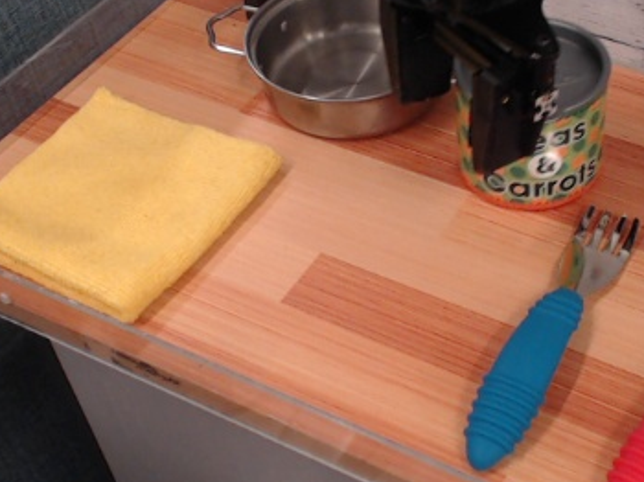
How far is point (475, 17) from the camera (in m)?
0.398
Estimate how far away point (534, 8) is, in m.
0.402
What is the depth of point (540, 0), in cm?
40.6
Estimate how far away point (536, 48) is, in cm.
38.2
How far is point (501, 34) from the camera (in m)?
0.392
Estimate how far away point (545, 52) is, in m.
0.383
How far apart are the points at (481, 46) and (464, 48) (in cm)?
1.1
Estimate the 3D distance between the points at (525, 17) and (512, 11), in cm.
0.6
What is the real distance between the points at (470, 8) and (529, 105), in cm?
4.1
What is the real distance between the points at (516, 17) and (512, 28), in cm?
0.7
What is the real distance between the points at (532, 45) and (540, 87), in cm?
1.8
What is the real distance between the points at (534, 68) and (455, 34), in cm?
4.7
